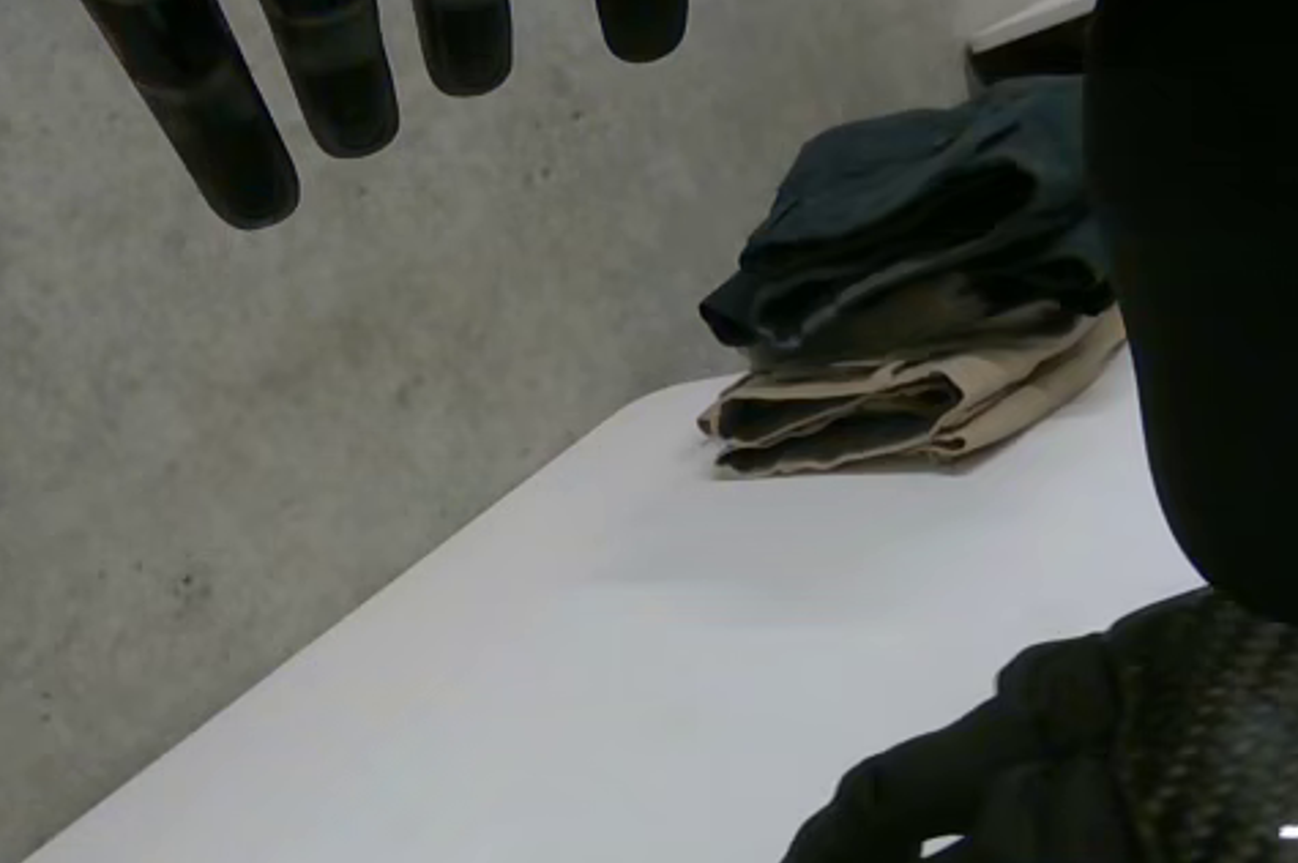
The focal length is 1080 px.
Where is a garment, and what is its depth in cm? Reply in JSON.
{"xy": [935, 408], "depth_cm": 54.5}
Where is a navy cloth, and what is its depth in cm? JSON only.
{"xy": [968, 189], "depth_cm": 50.4}
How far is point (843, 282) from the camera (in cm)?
56.5
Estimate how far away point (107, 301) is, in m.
0.617
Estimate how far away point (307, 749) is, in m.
0.537
